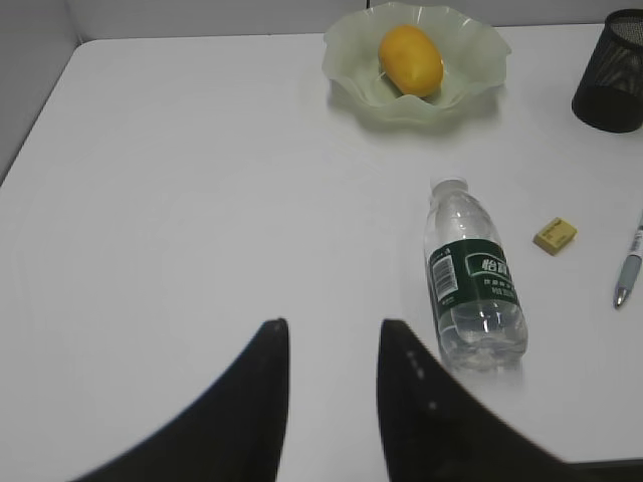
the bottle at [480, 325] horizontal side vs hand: Right
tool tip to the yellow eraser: 37.8 cm
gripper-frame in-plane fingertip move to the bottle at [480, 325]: Right 10.5 cm; down 11.2 cm
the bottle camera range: 34.2 cm
